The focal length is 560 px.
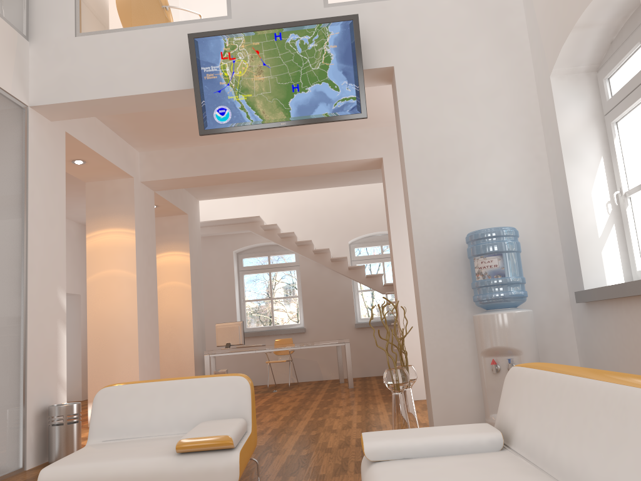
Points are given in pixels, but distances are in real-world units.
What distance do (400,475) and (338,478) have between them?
1.56 meters

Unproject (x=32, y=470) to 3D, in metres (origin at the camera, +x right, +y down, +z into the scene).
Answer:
(-2.21, 1.77, 4.27)

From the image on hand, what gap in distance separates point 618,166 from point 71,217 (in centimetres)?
933

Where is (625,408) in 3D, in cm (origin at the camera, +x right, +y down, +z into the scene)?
(75, 41, 137)

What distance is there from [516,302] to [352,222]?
7.17m

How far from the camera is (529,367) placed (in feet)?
7.09

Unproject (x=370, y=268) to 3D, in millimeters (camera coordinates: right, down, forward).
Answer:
(1154, 660, 12870)

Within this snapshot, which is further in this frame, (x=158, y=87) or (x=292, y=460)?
(x=158, y=87)

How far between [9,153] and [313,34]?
263 centimetres

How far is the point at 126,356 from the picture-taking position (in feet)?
21.8

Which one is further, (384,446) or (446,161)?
(446,161)

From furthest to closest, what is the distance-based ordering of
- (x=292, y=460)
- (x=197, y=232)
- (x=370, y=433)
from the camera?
(x=197, y=232) > (x=292, y=460) > (x=370, y=433)

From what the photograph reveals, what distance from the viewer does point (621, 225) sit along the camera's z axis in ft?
13.0

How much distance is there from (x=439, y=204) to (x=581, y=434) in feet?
9.73

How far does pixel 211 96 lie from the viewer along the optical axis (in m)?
4.55

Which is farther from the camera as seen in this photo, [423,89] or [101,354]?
[101,354]

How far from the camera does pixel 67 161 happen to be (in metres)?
6.23

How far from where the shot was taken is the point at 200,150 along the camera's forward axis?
23.7 feet

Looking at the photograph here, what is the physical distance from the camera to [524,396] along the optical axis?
210 cm

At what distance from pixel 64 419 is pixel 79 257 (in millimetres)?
6927

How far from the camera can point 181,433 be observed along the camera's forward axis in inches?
121

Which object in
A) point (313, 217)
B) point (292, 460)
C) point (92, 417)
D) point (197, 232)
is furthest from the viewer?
point (313, 217)

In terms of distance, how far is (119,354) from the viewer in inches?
262
